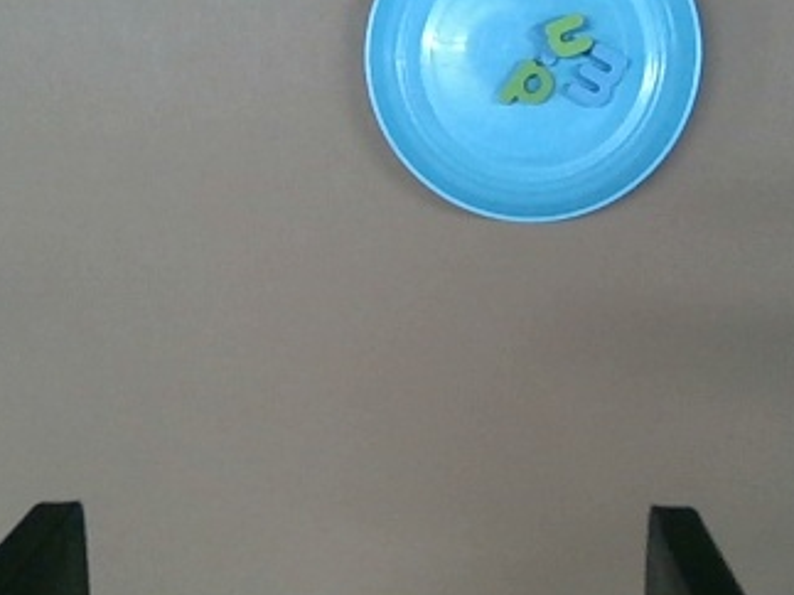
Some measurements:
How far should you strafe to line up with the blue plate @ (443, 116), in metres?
0.021 to the right
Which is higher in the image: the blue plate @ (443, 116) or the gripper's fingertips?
the blue plate @ (443, 116)
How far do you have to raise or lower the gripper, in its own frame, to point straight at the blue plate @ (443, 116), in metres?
0.076 up
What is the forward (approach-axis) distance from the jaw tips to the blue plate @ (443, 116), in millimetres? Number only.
438
